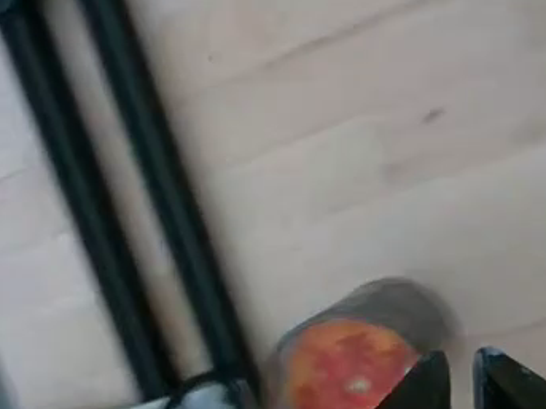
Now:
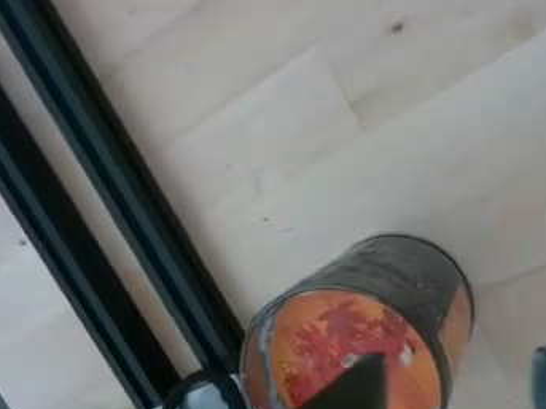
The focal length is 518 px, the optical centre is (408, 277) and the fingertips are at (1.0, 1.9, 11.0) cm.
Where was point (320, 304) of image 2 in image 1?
[341, 331]
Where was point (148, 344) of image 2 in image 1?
[159, 343]
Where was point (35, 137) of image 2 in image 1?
[98, 144]
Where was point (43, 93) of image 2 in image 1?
[119, 110]
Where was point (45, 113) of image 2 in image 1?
[111, 123]
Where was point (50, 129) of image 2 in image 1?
[111, 138]
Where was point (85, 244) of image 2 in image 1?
[122, 243]
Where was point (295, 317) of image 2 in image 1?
[316, 338]
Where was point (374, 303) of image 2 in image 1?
[391, 336]
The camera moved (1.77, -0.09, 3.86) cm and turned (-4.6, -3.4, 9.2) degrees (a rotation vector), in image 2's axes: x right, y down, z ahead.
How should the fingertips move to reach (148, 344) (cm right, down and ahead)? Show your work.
Match in image 1: (159, 343)
Lens distortion: small
Without the rotation = (159, 343) rotated by (4.6, 3.4, -9.2) degrees = (208, 335)
Shift in x = 208 - 148 = 60 px
Pixels from centre = 208 - 408 = -200 px
Depth = (focal length * move right - pixels from centre * move ahead) / shift = (518 * 1.77 - (-200) * 3.86) / 60 = (916.86 - (-772)) / 60 = 1688.86 / 60 = 28.1 cm
Right of the camera: about -14.2 cm
Down from the camera: about 3.7 cm
From the fingertips = (right, down, depth) - fingertips = (-14.2, 3.7, 28.1) - (1.0, 1.9, 11.0) = (-15.2, 1.8, 17.1) cm
Between the fingers? no
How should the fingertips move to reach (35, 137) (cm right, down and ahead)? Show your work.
Match in image 1: (98, 144)
Lens distortion: small
Without the rotation = (98, 144) rotated by (4.6, 3.4, -9.2) degrees = (113, 153)
Shift in x = 113 - 35 = 78 px
Pixels from centre = 113 - 408 = -295 px
Depth = (focal length * move right - pixels from centre * move ahead) / shift = (518 * 1.77 - (-295) * 3.86) / 78 = (916.86 - (-1138.7)) / 78 = 2055.56 / 78 = 26.4 cm
Right of the camera: about -19.3 cm
Down from the camera: about -7.2 cm
From the fingertips = (right, down, depth) - fingertips = (-19.3, -7.2, 26.4) - (1.0, 1.9, 11.0) = (-20.3, -9.1, 15.4) cm
Between the fingers? no
